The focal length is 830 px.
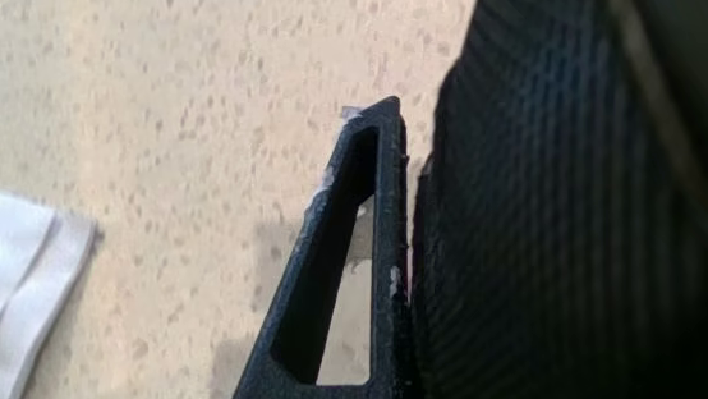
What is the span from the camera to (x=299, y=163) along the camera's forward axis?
26.0cm

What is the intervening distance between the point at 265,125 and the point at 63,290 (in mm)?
83

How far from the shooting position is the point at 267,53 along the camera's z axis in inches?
10.92

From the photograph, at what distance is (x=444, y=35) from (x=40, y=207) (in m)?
0.147

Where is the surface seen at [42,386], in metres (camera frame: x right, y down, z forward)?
(-0.098, 0.058, 0.265)

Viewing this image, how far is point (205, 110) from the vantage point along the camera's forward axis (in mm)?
278

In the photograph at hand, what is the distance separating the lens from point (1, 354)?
26.4 centimetres

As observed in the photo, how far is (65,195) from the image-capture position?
0.935 ft

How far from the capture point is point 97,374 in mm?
260

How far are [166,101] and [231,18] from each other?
0.037 metres

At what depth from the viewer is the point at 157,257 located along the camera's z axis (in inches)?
10.47

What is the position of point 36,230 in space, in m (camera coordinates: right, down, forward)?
(-0.105, 0.010, 0.278)

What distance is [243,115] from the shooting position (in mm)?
273

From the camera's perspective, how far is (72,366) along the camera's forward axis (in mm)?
264

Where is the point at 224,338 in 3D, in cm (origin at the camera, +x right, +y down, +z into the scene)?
(-3.9, 4.1, 25.0)
